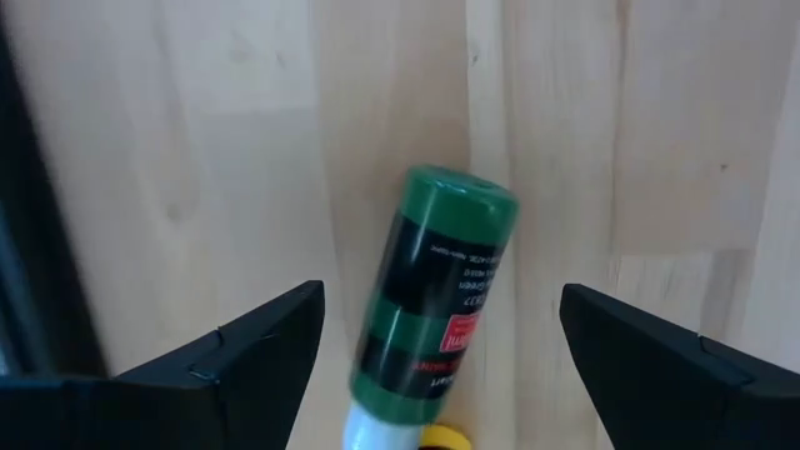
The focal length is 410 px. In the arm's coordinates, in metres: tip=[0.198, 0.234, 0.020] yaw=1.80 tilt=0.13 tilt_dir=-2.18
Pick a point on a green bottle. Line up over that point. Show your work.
Green bottle: at (435, 306)
Where the gripper would land: (441, 298)
Gap right in the image ≈ -0.001 m
Gap up in the image ≈ -0.002 m
Image right, in the arm's axes = (cos(yaw), sin(yaw)) = (cos(1.80), sin(1.80)) = (-0.227, 0.974)
Image up, in the arm's axes = (-sin(yaw), cos(yaw)) = (-0.974, -0.227)
Move = gap right · image right + gap up · image up = -0.001 · (-0.227, 0.974) + (-0.002) · (-0.974, -0.227) = (0.002, -0.001) m
Goal = tip + move = (0.198, 0.234) + (0.002, -0.001) = (0.200, 0.233) m
Length of the move = √(0.002² + (-0.001)²) = 0.002 m
Lined up before moving (within 0.02 m)? 0.002 < 0.02, so yes
